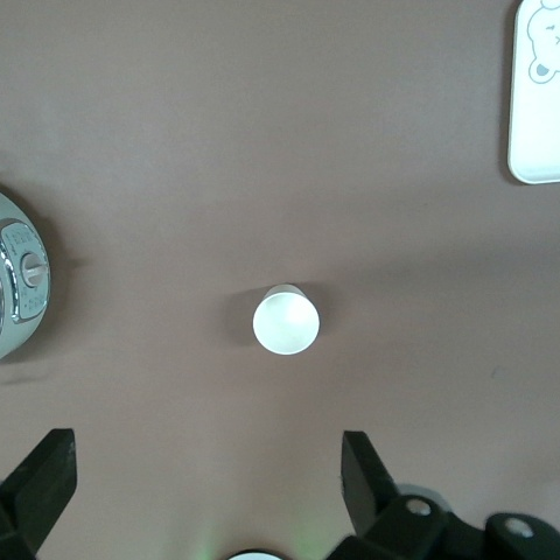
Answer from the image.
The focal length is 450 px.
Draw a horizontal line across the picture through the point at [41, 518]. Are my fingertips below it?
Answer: No.
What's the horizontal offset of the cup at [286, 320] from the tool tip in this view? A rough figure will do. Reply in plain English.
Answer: About 7 cm right, I think.
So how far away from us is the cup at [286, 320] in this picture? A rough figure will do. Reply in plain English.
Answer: The cup at [286, 320] sits about 52 cm away.
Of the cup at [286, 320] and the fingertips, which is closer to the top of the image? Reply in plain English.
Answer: The cup at [286, 320] is closer to the top edge than the fingertips.
